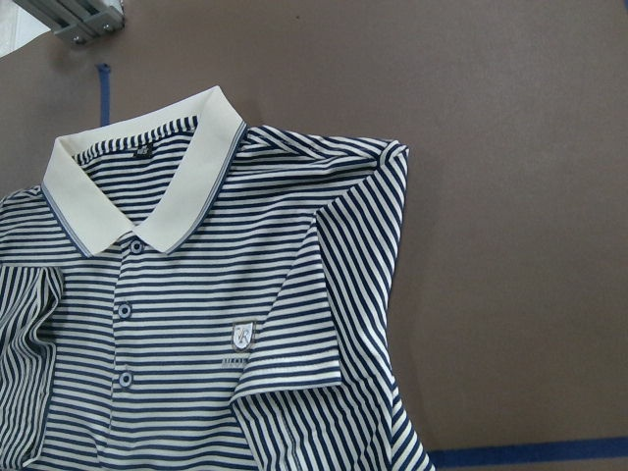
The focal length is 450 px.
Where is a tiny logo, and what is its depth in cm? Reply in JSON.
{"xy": [242, 329], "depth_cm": 30.9}
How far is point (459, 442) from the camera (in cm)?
25.6
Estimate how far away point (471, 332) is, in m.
0.27
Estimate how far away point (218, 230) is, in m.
0.33
